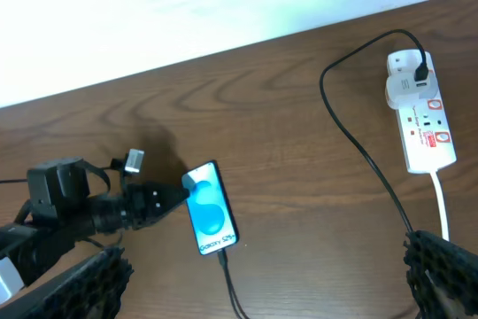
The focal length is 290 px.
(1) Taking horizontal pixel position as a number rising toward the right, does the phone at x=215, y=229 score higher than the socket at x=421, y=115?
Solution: no
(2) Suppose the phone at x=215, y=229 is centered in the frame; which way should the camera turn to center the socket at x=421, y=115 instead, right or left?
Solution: right
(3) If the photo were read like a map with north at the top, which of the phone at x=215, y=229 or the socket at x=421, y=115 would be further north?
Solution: the socket
